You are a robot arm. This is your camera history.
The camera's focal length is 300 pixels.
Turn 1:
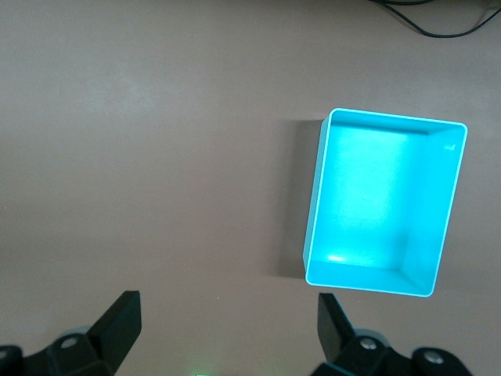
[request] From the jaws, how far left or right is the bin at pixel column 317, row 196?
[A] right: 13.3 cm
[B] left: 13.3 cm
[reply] [A] right: 13.3 cm
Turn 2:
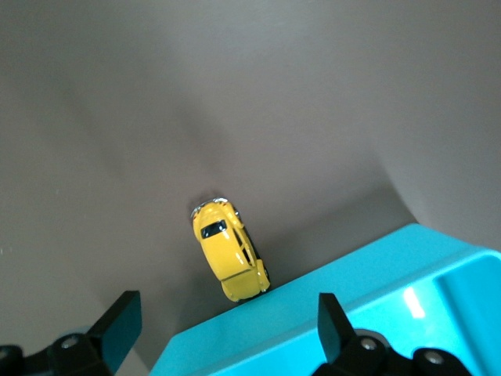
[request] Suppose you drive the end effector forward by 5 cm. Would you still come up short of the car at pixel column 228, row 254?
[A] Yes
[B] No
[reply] [A] Yes
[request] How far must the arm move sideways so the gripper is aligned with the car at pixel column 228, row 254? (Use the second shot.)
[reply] Left: 1.1 cm.
